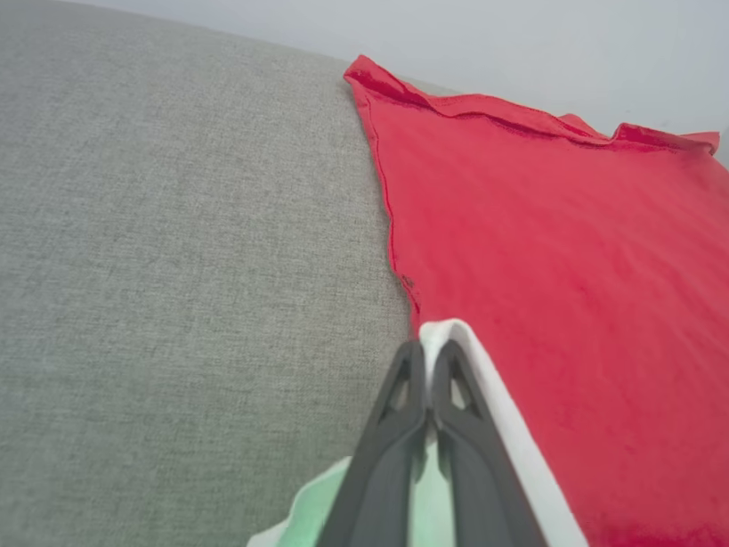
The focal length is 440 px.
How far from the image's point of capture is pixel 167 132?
0.258 metres

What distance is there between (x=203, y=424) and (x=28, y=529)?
5.6 cm

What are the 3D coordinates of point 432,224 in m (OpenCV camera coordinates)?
(0.037, -0.027, 0.240)

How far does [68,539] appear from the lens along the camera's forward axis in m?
0.136

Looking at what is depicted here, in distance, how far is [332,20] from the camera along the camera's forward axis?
54.5 cm

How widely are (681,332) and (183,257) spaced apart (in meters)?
0.252

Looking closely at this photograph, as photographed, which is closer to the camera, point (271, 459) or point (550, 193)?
point (271, 459)

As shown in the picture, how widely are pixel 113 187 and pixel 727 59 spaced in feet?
2.303

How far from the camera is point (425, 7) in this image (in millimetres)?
522

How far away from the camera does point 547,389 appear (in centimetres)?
18.3

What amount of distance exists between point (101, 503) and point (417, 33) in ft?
1.831

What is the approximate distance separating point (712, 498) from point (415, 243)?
7.05 inches

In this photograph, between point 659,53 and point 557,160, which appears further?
point 659,53

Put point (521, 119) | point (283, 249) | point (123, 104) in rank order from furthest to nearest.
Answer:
point (521, 119) > point (123, 104) > point (283, 249)

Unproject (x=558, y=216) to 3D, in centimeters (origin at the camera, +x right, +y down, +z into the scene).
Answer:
(12.1, -3.6, 26.3)

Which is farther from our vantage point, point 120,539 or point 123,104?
point 123,104

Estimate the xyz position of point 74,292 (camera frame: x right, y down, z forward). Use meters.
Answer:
(-0.112, 0.008, 0.187)

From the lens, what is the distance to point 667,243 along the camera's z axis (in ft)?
0.873

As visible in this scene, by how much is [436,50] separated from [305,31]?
158 mm

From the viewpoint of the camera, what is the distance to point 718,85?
542 millimetres

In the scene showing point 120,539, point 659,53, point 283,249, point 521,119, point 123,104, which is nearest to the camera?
point 120,539

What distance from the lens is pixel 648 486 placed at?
0.158m

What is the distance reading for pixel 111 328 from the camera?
17.9 centimetres
